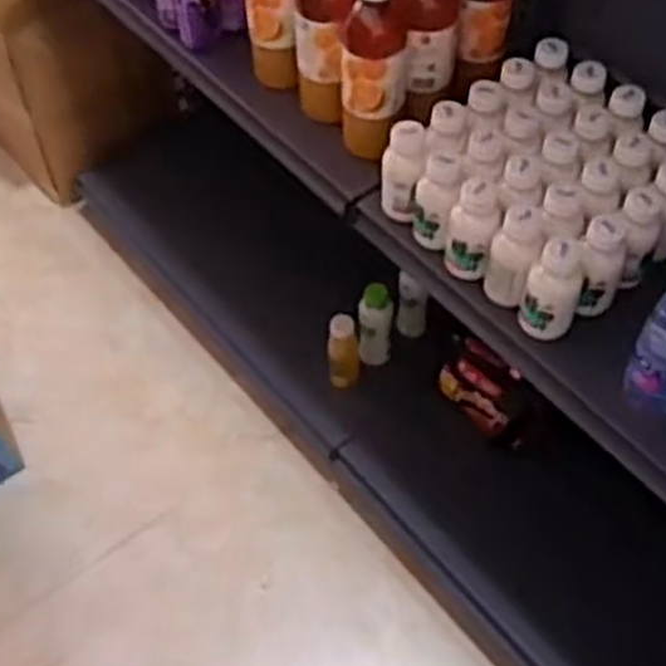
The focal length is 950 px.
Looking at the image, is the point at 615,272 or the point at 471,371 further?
the point at 471,371

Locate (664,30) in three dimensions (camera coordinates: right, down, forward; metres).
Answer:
(0.409, -0.373, 1.180)

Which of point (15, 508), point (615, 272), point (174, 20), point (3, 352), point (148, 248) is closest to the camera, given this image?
point (615, 272)

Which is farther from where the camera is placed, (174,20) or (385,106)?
(174,20)

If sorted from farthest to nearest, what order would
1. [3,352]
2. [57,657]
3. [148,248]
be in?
[148,248] → [3,352] → [57,657]

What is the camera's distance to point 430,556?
1.68 metres

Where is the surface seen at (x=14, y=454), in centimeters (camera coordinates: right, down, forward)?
(-61.1, 23.3, 182.8)

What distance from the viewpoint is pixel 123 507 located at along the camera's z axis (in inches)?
70.44

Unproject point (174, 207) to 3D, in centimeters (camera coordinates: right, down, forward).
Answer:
(-38.6, -30.3, 232.3)

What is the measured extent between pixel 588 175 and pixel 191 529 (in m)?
1.02

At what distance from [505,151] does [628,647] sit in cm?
91.5

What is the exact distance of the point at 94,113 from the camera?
2201 millimetres

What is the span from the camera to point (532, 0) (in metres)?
1.19

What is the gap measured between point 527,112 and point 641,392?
0.38m

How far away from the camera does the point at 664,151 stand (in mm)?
1116

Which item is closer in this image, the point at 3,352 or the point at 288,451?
the point at 288,451

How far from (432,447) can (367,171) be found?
0.60 metres

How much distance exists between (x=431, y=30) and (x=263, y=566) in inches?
38.68

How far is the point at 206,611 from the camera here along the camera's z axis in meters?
1.67

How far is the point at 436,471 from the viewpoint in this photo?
1699 mm

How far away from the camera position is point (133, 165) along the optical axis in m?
2.28

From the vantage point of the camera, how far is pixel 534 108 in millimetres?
1168

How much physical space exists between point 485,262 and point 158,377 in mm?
1051
